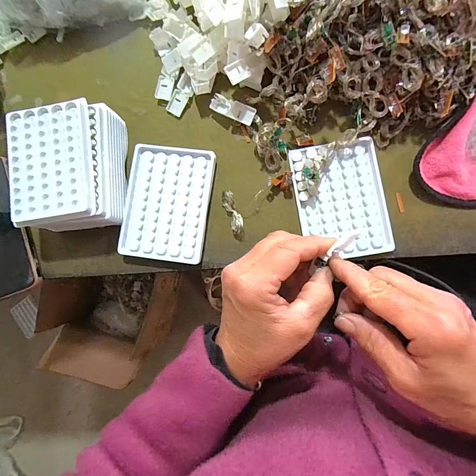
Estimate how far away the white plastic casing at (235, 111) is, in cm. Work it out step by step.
Edges: (210, 99), (254, 118)
True size ≈ 5.4 cm
Size in pixels = √((254 − 210)² + (118 − 99)²) = 48 px
Focal length ≈ 310 px
Depth = focal length × true size / size in pixels = 310 × 5.4 / 48 = 34.9 cm
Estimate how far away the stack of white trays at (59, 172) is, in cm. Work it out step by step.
Edges: (66, 101), (66, 231)
True size ≈ 14.3 cm
Size in pixels = 231 − 101 = 130 px
Depth = focal length × true size / size in pixels = 310 × 14.3 / 130 = 34.1 cm
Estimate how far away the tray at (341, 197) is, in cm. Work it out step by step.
Edges: (330, 143), (350, 258)
True size ≈ 12.8 cm
Size in pixels = √((350 − 330)² + (258 − 143)²) = 117 px
Depth = focal length × true size / size in pixels = 310 × 12.8 / 117 = 33.9 cm
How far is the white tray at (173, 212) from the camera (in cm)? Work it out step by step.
Edges: (176, 147), (159, 261)
True size ≈ 13.3 cm
Size in pixels = √((176 − 159)² + (261 − 147)²) = 115 px
Depth = focal length × true size / size in pixels = 310 × 13.3 / 115 = 35.9 cm
